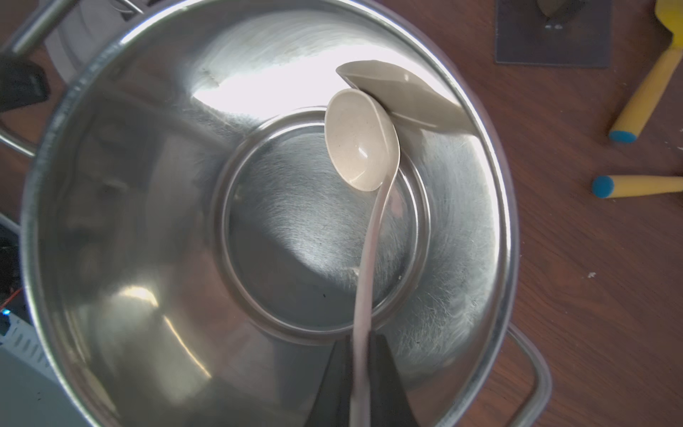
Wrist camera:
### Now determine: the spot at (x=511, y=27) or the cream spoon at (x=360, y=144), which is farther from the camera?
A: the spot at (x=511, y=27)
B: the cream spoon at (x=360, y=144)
A

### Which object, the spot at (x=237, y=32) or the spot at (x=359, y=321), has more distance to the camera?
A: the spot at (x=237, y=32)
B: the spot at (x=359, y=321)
A

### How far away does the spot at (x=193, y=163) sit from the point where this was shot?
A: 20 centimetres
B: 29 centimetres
A

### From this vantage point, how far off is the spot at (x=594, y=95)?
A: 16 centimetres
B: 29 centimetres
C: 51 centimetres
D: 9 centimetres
B

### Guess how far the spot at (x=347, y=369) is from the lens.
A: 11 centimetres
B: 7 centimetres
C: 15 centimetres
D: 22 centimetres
B

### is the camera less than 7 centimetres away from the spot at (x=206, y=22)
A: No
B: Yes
A

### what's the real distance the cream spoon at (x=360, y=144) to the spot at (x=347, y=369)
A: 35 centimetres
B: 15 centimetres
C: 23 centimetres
B

